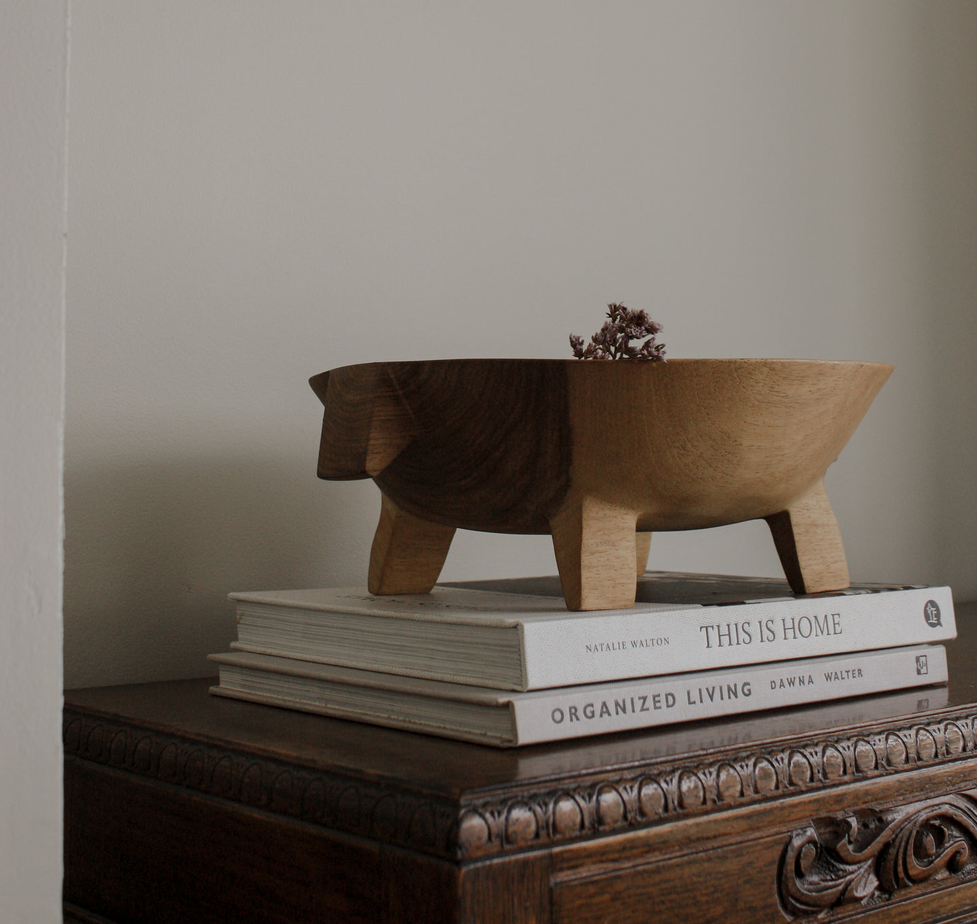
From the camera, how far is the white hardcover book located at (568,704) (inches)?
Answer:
25.6 inches
